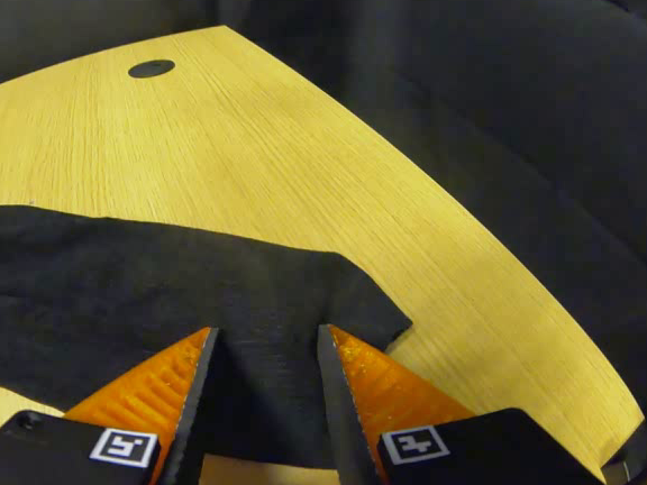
the table at pixel (224, 145) depth estimate = 23.4 centimetres
point (477, 332) depth estimate = 16.1 centimetres
point (21, 80) depth estimate = 31.4 centimetres
point (440, 268) depth estimate = 18.5 centimetres
point (473, 320) depth estimate = 16.6 centimetres
point (28, 137) depth estimate = 22.6 centimetres
true distance point (28, 137) to the table at pixel (224, 145) = 18.0 centimetres
